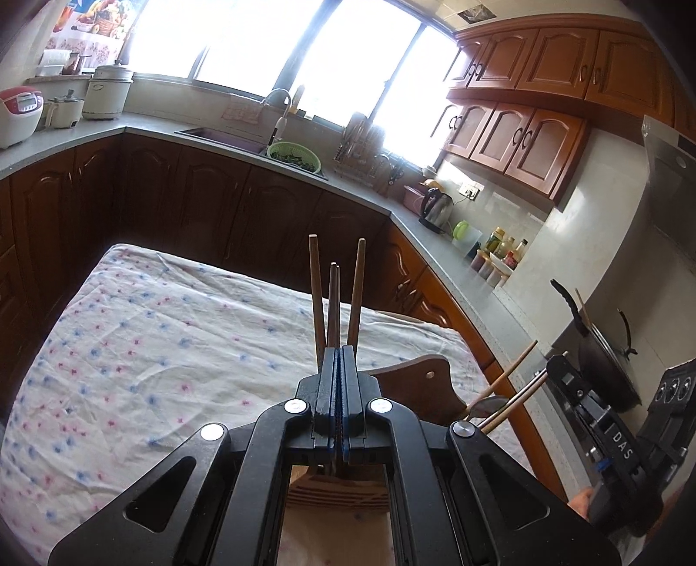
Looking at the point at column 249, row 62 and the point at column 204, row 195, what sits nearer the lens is the point at column 204, row 195.
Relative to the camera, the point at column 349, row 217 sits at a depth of 128.9 centimeters.
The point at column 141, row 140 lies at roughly 86.9 centimeters from the camera.
